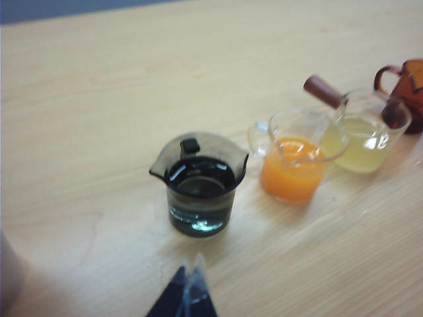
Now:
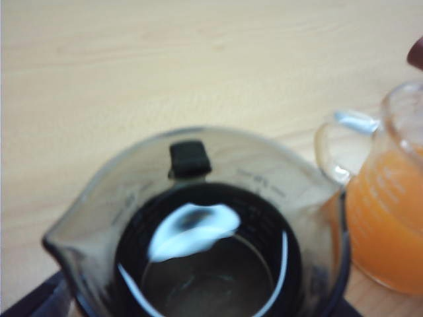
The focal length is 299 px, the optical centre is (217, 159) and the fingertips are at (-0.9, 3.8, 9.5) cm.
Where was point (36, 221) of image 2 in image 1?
[110, 181]
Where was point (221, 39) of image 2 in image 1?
[198, 70]
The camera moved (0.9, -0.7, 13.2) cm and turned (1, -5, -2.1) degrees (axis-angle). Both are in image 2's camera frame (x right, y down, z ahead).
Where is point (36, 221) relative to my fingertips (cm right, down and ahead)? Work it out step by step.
Match in image 1: (110, 181)
Lens distortion: small
With the camera's turn undone = (110, 181) rotated by (-1, 5, 2.1) degrees = (138, 182)
Parallax in x = 138 - 36 = 102 px
Pixels from centre = 138 - 217 = -79 px
Depth = (focal length · move right - pixels from centre · move ahead) / parallax = (299 · 0.9 - (-79) · 13.2) / 102 = (269.1 - (-1042.8)) / 102 = 1311.9 / 102 = 12.9 cm
Right of the camera = (x - centre x) · depth / focal length = (36 - 217) · 12.9 / 299 = -7.8 cm
Down from the camera = (y - centre y) · depth / focal length = (221 - 159) · 12.9 / 299 = 2.7 cm
Offset = (right, down, depth) - fingertips = (-7.8, 2.7, 12.9) - (-0.9, 3.8, 9.5) = (-6.9, -1.1, 3.4) cm
If I closed now, would that point be between the fingertips? no
